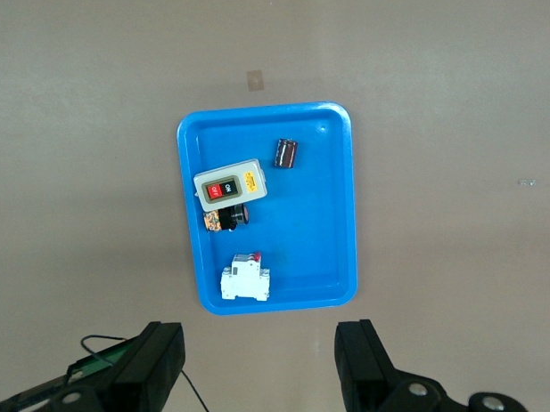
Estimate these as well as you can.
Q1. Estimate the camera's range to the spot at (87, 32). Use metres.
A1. 0.517 metres or so.

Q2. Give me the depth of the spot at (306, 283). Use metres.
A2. It's about 0.596 metres away.

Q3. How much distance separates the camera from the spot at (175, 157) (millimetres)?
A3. Roughly 555 millimetres from the viewpoint.

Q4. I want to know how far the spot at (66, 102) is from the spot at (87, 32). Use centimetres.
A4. I get 11.0 centimetres.

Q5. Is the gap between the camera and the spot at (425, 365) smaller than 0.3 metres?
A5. no

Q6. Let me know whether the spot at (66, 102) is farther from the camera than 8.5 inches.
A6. yes

